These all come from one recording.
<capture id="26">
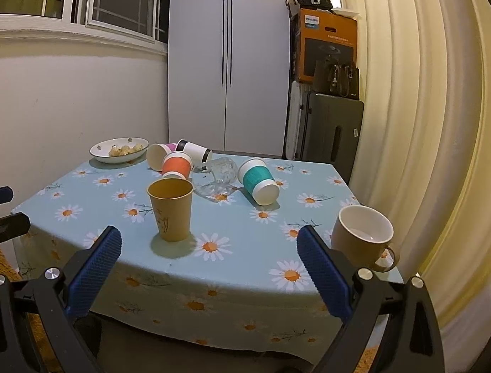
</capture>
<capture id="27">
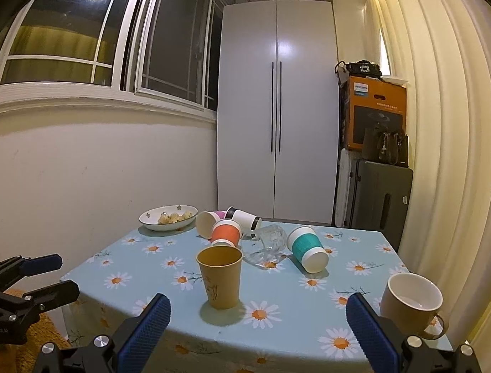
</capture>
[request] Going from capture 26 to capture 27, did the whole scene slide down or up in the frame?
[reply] down
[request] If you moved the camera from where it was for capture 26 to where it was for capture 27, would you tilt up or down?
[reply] up
